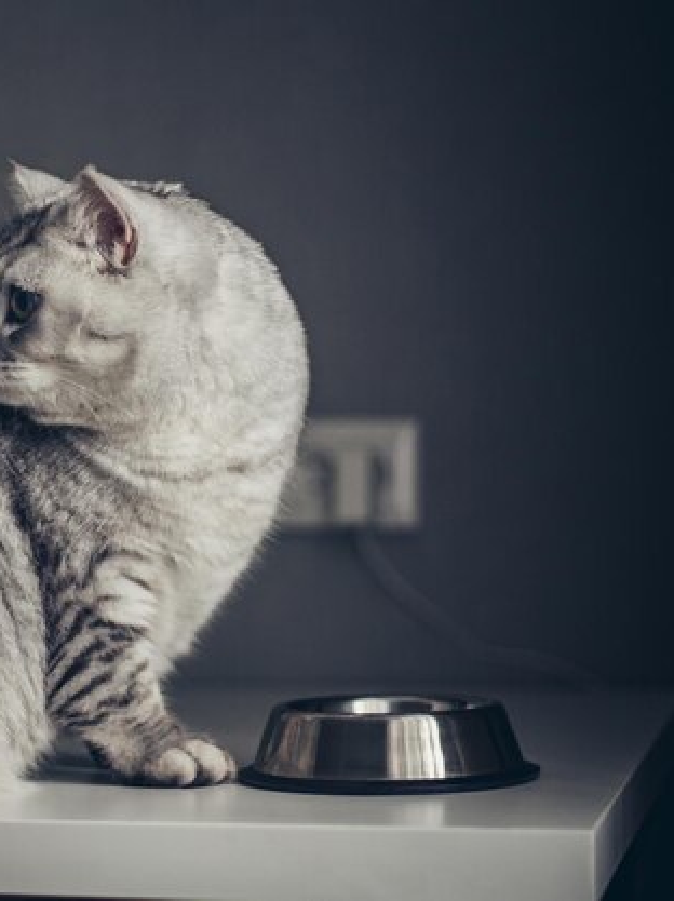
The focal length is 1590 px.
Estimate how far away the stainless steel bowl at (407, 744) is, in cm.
105.1
